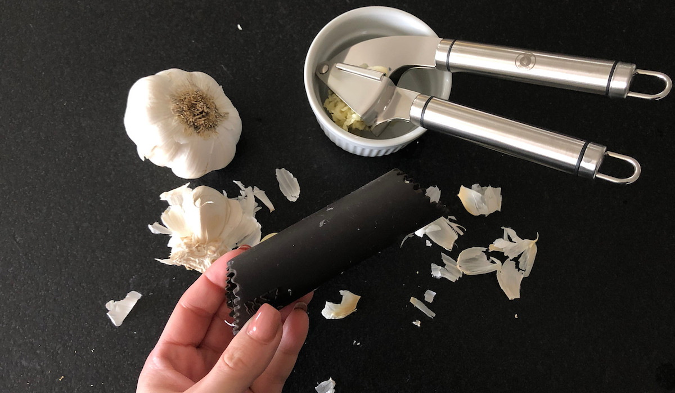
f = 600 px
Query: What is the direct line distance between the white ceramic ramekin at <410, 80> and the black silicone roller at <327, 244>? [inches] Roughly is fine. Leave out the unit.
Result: 5
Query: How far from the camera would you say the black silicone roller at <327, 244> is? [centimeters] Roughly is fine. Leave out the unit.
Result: 31
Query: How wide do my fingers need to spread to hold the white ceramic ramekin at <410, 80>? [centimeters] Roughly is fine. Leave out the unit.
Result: 9
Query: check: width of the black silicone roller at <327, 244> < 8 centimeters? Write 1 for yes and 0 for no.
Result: 1
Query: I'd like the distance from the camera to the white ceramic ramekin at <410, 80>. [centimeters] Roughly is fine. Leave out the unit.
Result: 38
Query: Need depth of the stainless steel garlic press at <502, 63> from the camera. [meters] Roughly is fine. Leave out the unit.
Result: 0.31
